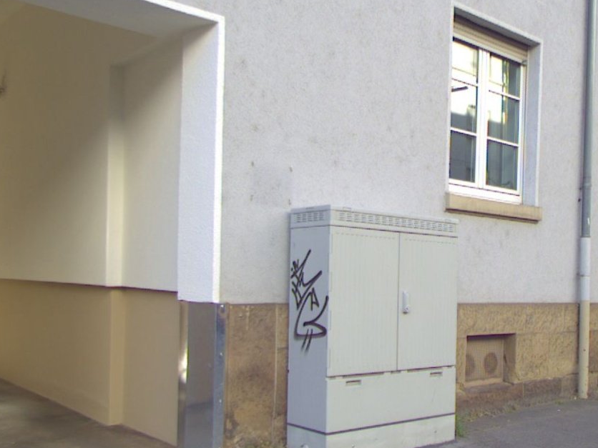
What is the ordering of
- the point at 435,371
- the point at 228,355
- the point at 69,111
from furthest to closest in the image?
the point at 69,111
the point at 435,371
the point at 228,355

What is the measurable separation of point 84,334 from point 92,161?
5.22 ft

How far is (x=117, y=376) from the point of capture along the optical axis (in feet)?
21.4

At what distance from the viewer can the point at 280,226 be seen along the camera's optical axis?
5.56m

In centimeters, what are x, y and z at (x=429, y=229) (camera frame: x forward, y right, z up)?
(573, 107, -4)

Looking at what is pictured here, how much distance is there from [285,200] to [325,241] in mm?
548

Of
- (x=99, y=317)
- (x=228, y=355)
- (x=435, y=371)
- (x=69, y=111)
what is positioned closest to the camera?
(x=228, y=355)

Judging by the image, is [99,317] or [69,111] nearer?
[99,317]

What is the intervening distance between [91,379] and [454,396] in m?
3.44

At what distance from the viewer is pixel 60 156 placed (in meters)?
7.47

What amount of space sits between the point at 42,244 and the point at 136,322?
2.04 metres

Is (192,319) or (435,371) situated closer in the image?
(192,319)

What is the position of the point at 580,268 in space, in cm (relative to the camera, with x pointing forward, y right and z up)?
(794, 328, -49)

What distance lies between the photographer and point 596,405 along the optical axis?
7.18 meters

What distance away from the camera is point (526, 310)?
7300 mm

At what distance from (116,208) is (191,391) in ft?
6.49

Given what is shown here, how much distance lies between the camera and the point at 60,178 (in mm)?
7485

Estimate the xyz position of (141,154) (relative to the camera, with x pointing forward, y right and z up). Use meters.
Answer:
(6.26, -1.29, 0.55)

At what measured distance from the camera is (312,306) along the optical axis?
5288 mm

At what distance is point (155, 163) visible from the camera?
604 centimetres

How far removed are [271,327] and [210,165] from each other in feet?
4.08

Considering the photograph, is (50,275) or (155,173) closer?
(155,173)

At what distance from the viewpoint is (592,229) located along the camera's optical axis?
8073 mm
